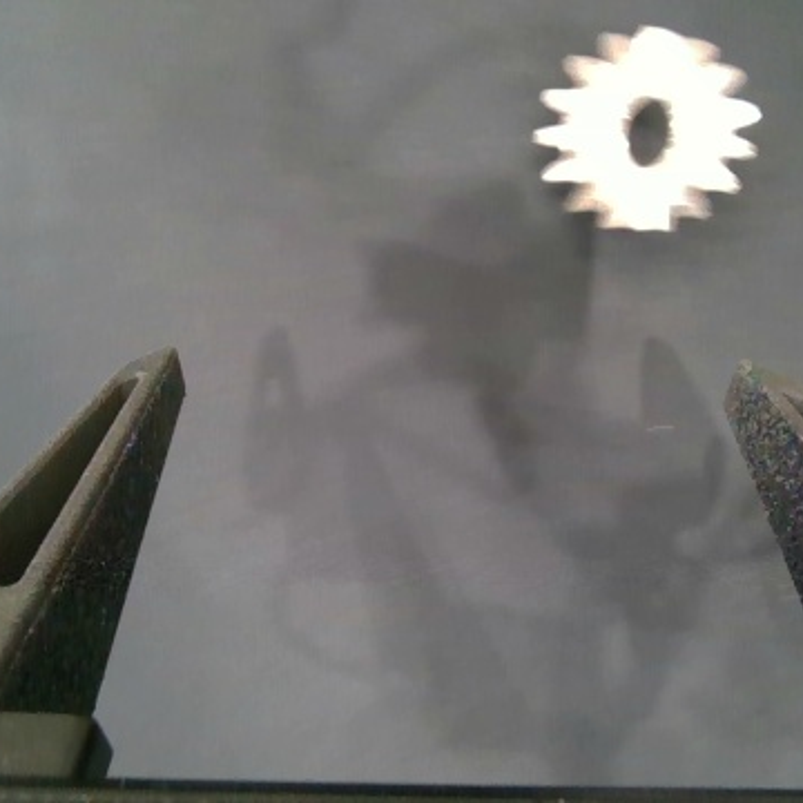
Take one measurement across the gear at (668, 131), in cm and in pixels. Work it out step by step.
Real span: about 4.0 cm
Edges: (563, 118), (749, 142)
Apparent span = sqrt((749 - 563)^2 + (142 - 118)^2) = 188 px
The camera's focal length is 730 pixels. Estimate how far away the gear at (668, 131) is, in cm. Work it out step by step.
Distance = focal length * real span / apparent span = 730 * 4.0 / 188 = 15.5 cm
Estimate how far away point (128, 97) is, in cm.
18.5
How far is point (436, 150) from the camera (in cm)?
18.4
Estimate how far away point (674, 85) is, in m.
0.15
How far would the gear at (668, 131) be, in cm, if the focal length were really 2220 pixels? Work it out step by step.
Distance = focal length * real span / apparent span = 2220 * 4.0 / 188 = 47.2 cm
